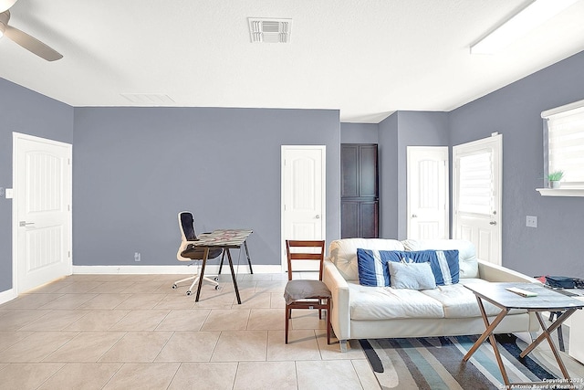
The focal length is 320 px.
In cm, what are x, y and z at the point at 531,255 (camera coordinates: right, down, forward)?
(279, 70, 372)

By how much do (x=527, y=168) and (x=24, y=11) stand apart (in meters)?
5.13

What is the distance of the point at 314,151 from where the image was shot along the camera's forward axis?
5.30m

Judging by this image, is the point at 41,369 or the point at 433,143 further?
the point at 433,143

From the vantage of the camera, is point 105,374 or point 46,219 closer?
point 105,374

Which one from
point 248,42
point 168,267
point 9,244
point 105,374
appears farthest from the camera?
point 168,267

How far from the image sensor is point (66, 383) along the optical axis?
2270 millimetres

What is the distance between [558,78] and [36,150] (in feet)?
21.2

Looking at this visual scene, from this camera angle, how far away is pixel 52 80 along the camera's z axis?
157 inches

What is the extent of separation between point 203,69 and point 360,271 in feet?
9.20

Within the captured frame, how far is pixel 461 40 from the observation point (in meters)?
2.94

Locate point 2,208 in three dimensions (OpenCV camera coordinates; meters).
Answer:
(-3.56, 0.17, 3.92)

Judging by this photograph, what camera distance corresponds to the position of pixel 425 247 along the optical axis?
3.37 meters

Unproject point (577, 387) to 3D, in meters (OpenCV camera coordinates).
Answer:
(1.92, 1.29, 2.15)

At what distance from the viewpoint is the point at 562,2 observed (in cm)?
227

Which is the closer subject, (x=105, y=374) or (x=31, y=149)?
(x=105, y=374)

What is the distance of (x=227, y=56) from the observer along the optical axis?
328 centimetres

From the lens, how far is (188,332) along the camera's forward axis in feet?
10.1

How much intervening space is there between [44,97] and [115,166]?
1316 mm

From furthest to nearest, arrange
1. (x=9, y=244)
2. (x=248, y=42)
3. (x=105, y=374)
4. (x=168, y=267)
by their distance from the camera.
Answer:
(x=168, y=267)
(x=9, y=244)
(x=248, y=42)
(x=105, y=374)

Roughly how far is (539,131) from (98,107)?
244 inches

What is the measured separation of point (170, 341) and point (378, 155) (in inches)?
201

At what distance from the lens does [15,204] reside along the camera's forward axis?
161 inches
